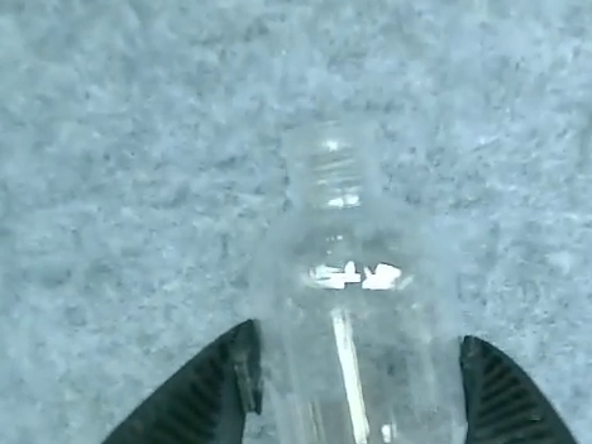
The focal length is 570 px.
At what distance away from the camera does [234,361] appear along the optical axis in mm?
112

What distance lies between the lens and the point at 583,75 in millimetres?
118

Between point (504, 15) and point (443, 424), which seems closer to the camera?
point (504, 15)

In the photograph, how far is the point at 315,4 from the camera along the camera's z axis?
11.8 centimetres

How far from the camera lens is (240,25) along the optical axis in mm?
121

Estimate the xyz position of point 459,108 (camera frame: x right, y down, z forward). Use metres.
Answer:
(0.035, -0.025, 0.121)

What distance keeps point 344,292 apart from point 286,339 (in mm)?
18

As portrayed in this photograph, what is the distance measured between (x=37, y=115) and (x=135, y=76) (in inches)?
0.94

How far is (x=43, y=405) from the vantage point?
15.0 centimetres

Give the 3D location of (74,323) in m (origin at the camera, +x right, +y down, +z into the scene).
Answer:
(-0.054, 0.025, 0.143)

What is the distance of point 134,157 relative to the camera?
0.428 feet

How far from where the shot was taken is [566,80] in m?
0.118

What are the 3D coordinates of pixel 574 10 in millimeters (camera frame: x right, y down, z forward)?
(57, -43, 114)

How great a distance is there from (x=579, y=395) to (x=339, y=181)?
0.082m

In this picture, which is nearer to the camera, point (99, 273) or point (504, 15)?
point (504, 15)

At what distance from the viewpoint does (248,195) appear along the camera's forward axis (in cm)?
13.1

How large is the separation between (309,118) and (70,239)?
0.205 feet

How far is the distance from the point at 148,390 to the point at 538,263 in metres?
0.101

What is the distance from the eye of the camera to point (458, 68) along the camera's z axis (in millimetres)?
119

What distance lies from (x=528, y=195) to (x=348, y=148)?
42 millimetres
